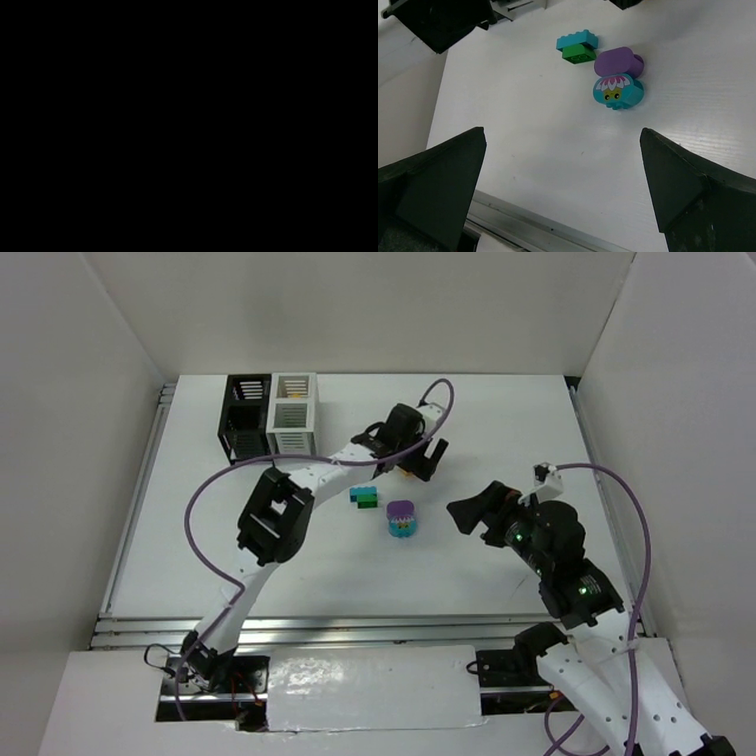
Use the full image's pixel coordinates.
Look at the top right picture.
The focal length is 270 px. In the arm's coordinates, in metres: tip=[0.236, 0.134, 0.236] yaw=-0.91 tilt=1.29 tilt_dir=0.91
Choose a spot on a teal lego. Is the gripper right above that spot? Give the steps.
Teal lego: at (577, 41)
Spot straight below the gripper: (695, 163)
Offset right in the image ≈ -0.141 m
Offset up in the image ≈ 0.195 m
Image right, in the arm's axes = (cos(yaw), sin(yaw)) = (cos(-0.91), sin(-0.91)) = (0.614, -0.790)
Image up, in the arm's axes = (-sin(yaw), cos(yaw)) = (0.790, 0.614)
Move = offset right × image right + offset up × image up = -0.141 × (0.614, -0.790) + 0.195 × (0.790, 0.614) = (0.067, 0.231) m
New position = tip + move = (0.236, 0.134) + (0.067, 0.231) = (0.303, 0.365) m
Length of the move = √(0.067² + 0.231²) = 0.241 m
Lined up (within 0.02 m)? 0.241 ≥ 0.02, so no
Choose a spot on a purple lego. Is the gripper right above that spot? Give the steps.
Purple lego: at (616, 62)
Spot straight below the gripper: (695, 163)
Offset right in the image ≈ -0.074 m
Offset up in the image ≈ 0.138 m
Image right, in the arm's axes = (cos(yaw), sin(yaw)) = (cos(-0.91), sin(-0.91)) = (0.614, -0.790)
Image up, in the arm's axes = (-sin(yaw), cos(yaw)) = (0.790, 0.614)
Move = offset right × image right + offset up × image up = -0.074 × (0.614, -0.790) + 0.138 × (0.790, 0.614) = (0.064, 0.143) m
New position = tip + move = (0.236, 0.134) + (0.064, 0.143) = (0.300, 0.277) m
Length of the move = √(0.064² + 0.143²) = 0.157 m
Lined up (within 0.02 m)? 0.157 ≥ 0.02, so no
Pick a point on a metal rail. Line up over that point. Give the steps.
Metal rail: at (553, 234)
Spot straight below the gripper: (695, 163)
Offset right in the image ≈ -0.228 m
Offset up in the image ≈ -0.094 m
Image right, in the arm's axes = (cos(yaw), sin(yaw)) = (cos(-0.91), sin(-0.91)) = (0.614, -0.790)
Image up, in the arm's axes = (-sin(yaw), cos(yaw)) = (0.790, 0.614)
Move = offset right × image right + offset up × image up = -0.228 × (0.614, -0.790) + (-0.094) × (0.790, 0.614) = (-0.214, 0.122) m
New position = tip + move = (0.236, 0.134) + (-0.214, 0.122) = (0.022, 0.256) m
Length of the move = √((-0.214)² + 0.122²) = 0.246 m
Lined up already (within 0.02 m)? 0.246 ≥ 0.02, so no
